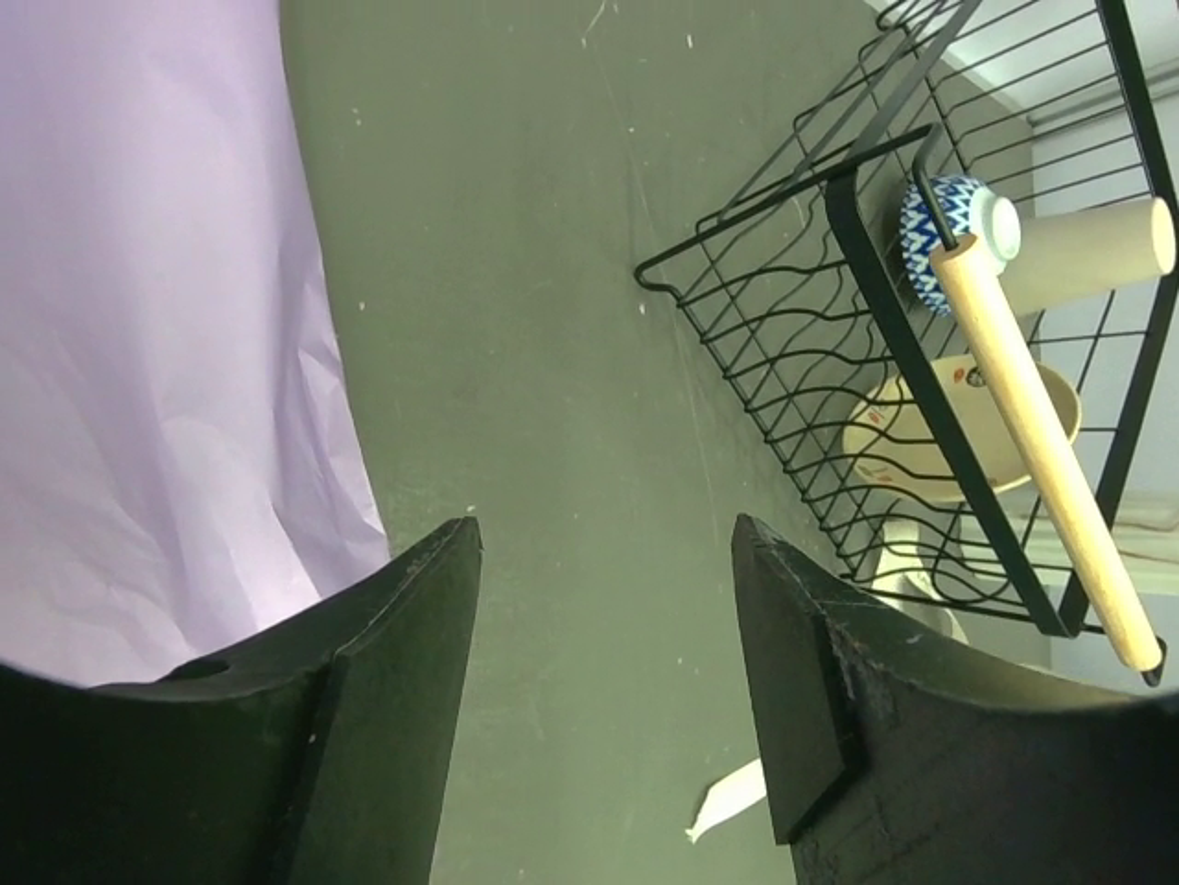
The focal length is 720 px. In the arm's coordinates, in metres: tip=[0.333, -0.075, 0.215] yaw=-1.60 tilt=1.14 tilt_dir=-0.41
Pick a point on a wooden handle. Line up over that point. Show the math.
Wooden handle: pixel (968, 277)
Where the gripper would land: (360, 538)
Gap right in the picture ≈ 0.171 m
Gap up in the picture ≈ 0.095 m
Picture right, in the arm's axes = (cos(yaw), sin(yaw)) = (cos(-1.60), sin(-1.60)) = (-0.029, -1.000)
Picture up, in the arm's axes = (-sin(yaw), cos(yaw)) = (1.000, -0.029)
Move = gap right × picture right + gap up × picture up = 0.171 × (-0.029, -1.000) + 0.095 × (1.000, -0.029) = (0.090, -0.174) m
New position = tip + move = (0.333, -0.075) + (0.090, -0.174) = (0.423, -0.249) m
Length of the move = √(0.090² + (-0.174)²) = 0.196 m
Lined up before moving (within 0.02 m)? 0.196 ≥ 0.02, so no
